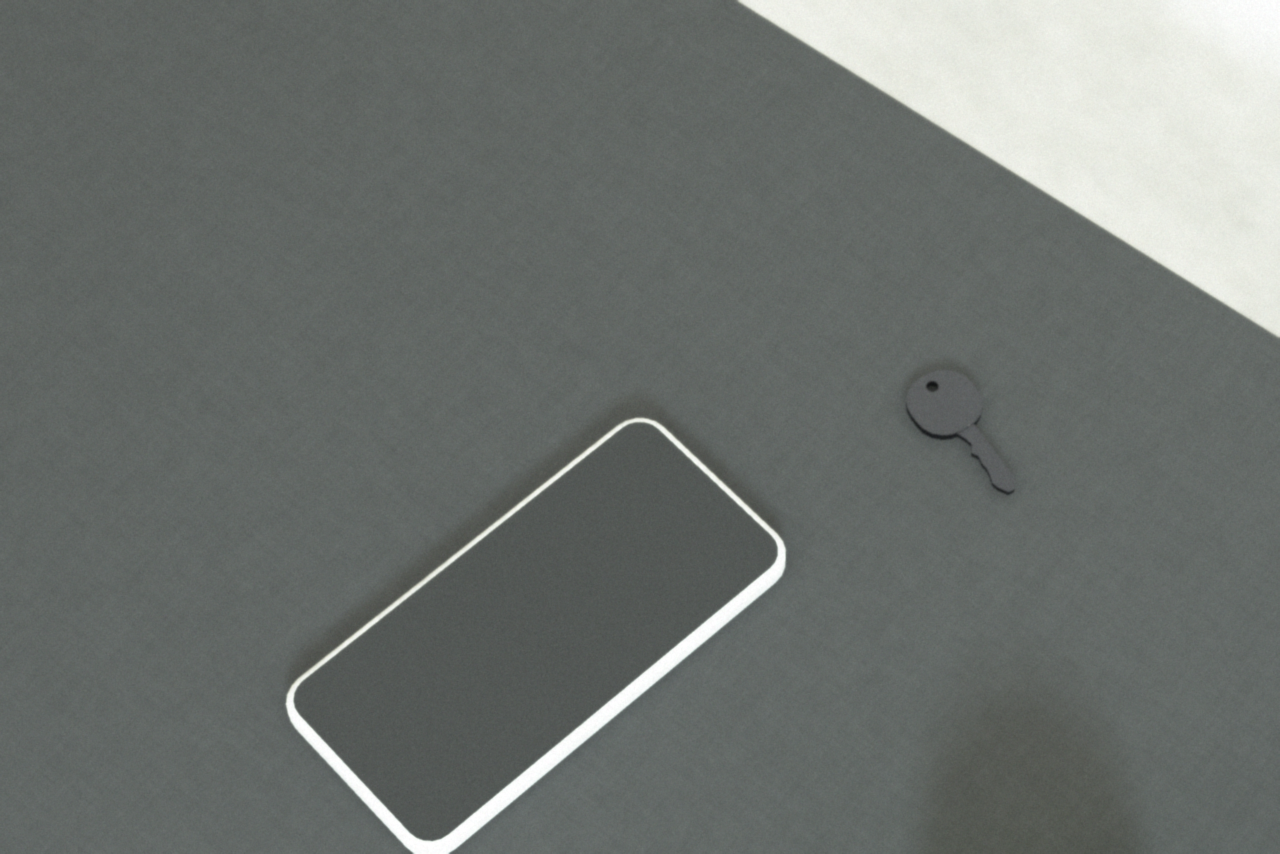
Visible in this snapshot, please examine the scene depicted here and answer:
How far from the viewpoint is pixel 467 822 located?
2.960 feet

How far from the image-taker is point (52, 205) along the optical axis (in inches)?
40.39

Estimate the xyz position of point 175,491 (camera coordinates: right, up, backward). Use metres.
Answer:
(-0.145, -0.020, -0.970)

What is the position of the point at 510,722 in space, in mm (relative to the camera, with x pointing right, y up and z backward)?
(-38, -88, -918)

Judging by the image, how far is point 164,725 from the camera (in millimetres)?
929

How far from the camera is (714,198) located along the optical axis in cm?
102.0

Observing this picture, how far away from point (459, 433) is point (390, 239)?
78 mm

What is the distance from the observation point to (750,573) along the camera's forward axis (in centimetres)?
94.0

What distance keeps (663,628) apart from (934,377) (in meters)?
0.124

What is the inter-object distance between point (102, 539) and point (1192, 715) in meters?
0.338

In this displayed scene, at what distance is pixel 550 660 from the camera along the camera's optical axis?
3.043 ft

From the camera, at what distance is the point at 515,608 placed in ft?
3.073

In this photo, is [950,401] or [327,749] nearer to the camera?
[327,749]

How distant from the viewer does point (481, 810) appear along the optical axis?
2.966 feet

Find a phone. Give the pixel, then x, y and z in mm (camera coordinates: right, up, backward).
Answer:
[534, 635], at (-32, -63, -932)

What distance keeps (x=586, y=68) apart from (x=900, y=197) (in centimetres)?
11.7
